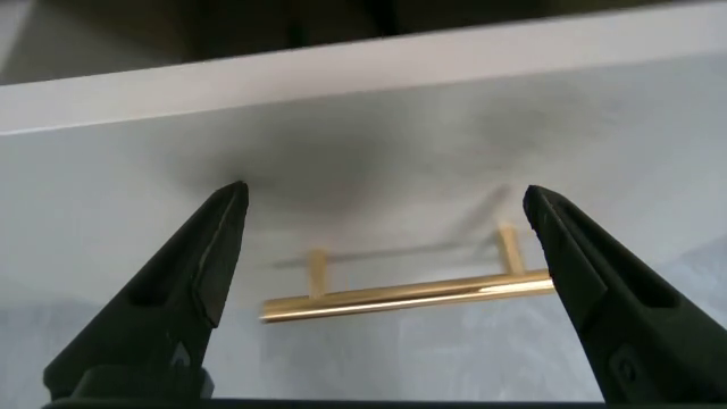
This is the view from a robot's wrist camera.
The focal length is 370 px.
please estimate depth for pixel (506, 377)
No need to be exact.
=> It's 488 millimetres away.
